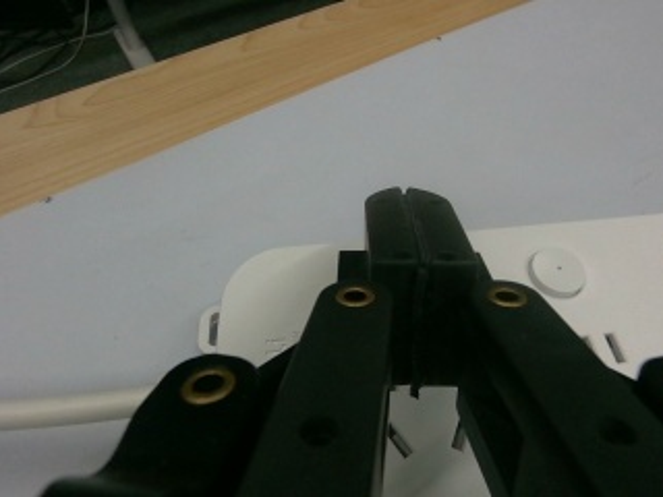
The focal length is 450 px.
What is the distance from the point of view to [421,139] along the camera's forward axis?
0.648 ft

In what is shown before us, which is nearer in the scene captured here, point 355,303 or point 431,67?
point 355,303

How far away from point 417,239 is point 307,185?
3.96 inches

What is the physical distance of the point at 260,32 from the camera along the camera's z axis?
293 mm

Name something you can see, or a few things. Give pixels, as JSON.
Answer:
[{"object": "cord", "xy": [30, 413]}]

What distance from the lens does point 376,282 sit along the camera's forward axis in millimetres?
85

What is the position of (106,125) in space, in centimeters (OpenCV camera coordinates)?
(-11.7, -6.5, 24.6)

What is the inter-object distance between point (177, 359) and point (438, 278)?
97 mm

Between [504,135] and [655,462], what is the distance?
0.17 m

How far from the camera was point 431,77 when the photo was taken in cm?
22.2

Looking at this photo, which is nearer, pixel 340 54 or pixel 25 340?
pixel 25 340

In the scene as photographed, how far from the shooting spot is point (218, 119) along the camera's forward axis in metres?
0.24

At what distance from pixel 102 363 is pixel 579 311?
0.14m

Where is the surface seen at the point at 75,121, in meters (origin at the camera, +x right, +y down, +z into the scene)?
(-0.134, -0.067, 0.249)

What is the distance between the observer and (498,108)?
0.21 meters

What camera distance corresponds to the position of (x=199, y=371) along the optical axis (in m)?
0.07

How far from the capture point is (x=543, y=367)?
0.193ft

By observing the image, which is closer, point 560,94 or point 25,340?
point 25,340
